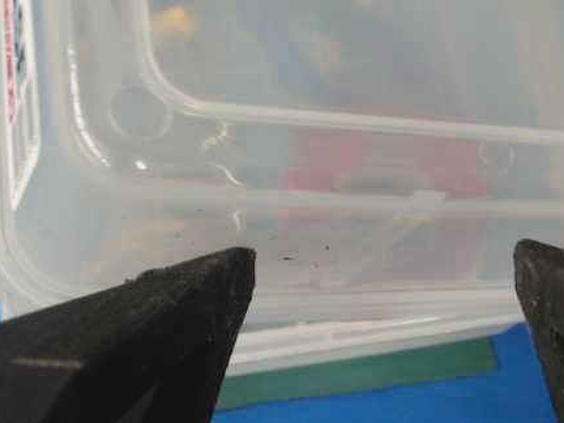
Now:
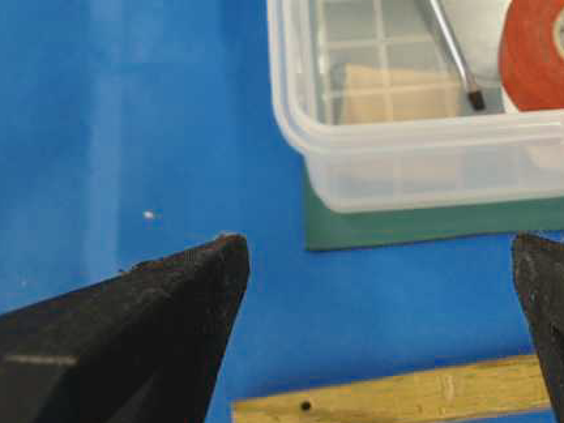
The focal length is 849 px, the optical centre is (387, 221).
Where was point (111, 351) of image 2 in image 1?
on the gripper
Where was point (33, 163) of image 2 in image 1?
out of view
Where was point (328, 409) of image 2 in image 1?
out of view
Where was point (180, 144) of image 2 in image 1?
out of view
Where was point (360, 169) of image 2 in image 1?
hidden
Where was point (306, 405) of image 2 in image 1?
out of view
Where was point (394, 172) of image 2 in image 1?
hidden
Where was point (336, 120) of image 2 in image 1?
hidden
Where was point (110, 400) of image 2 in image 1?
on the gripper
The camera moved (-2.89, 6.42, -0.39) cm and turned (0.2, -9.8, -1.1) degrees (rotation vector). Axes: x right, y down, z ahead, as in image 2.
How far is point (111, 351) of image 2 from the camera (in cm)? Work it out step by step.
In image 1: it moves with the camera, so can't triangulate
Depth by eye: about 9.8 cm
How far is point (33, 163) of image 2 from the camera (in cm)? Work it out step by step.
In image 1: out of view, so can't triangulate
Depth by eye: about 34.2 cm
